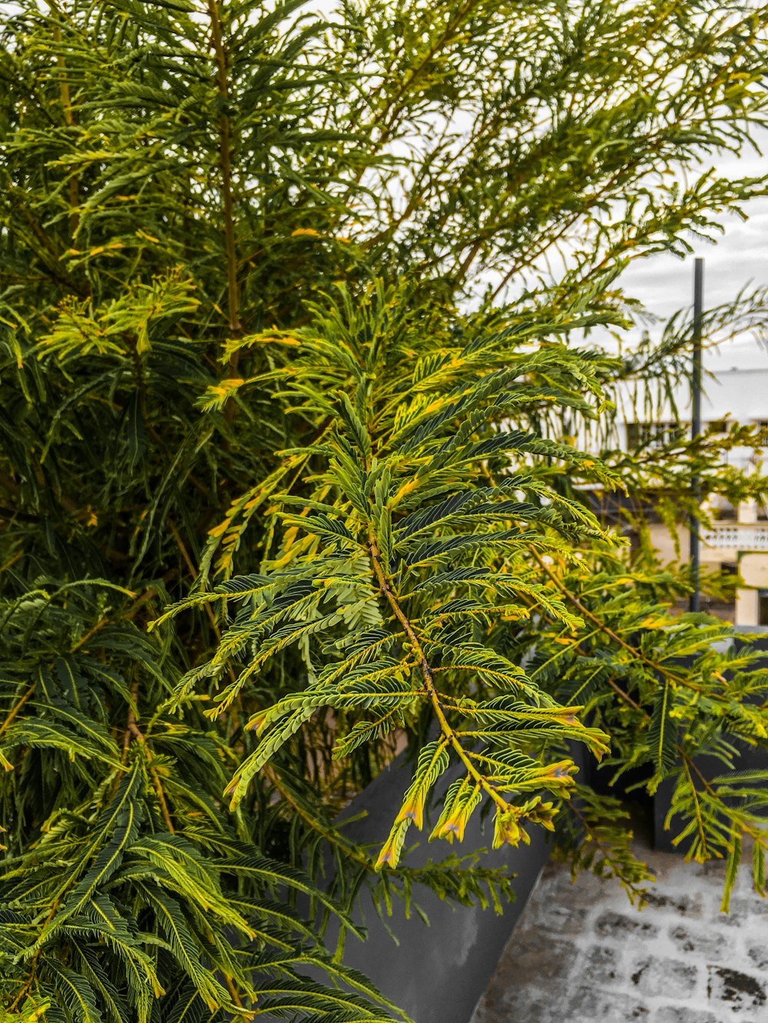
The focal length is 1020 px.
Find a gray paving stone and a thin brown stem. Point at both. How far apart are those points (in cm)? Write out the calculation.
Gray paving stone: at (665, 977), depth ≈ 220.5 cm
Thin brown stem: at (430, 678), depth ≈ 84.6 cm
Difference across the image ≈ 103.5 cm
Depth difference = 220.5 − 84.6 = 135.9 cm
Straight-line distance = √(difference across the image² + depth difference²) = √(103.5² + 135.9²) = 170.8 cm
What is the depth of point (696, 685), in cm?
108.8
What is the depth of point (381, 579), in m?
0.87
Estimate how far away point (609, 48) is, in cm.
150.2
